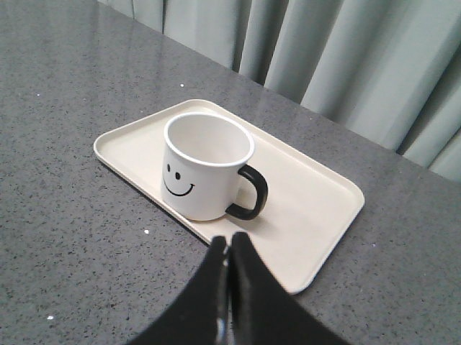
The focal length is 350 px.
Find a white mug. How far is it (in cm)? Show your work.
Location: (209, 147)
Edge pixels: (214, 114), (214, 218)
Apparent size = 218 - 114 = 104 px
Actual size ≈ 11.3 cm
Depth = focal length × actual size / apparent size = 350 × 11.3 / 104 = 38.0 cm
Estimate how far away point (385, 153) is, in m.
0.582
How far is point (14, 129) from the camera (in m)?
0.446
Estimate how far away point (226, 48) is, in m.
0.708
